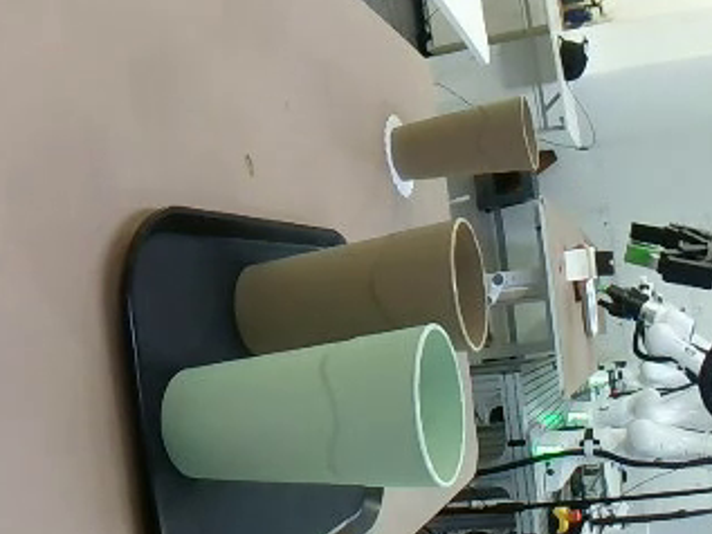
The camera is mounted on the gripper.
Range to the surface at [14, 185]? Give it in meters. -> Roughly 0.365 meters.
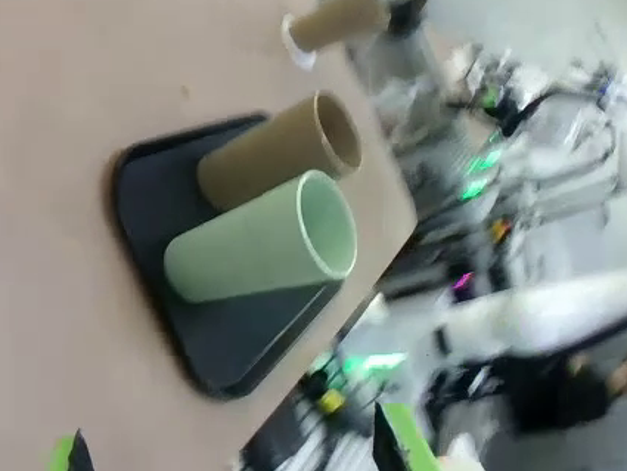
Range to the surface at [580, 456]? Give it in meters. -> Roughly 2.950 meters.
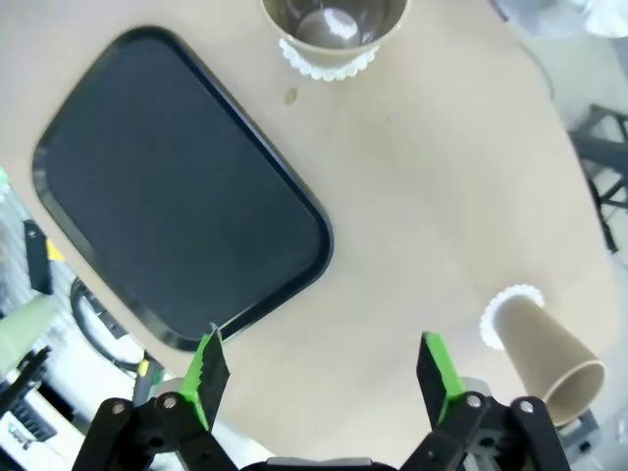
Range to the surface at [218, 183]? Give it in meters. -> Roughly 0.353 meters.
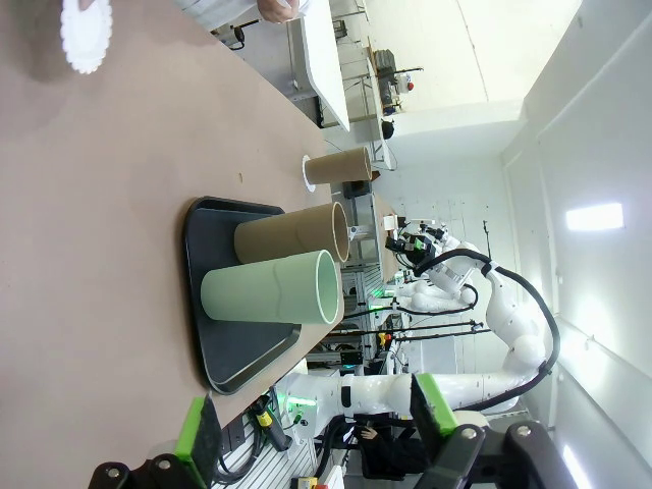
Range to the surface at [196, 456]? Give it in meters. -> Roughly 0.092 meters.
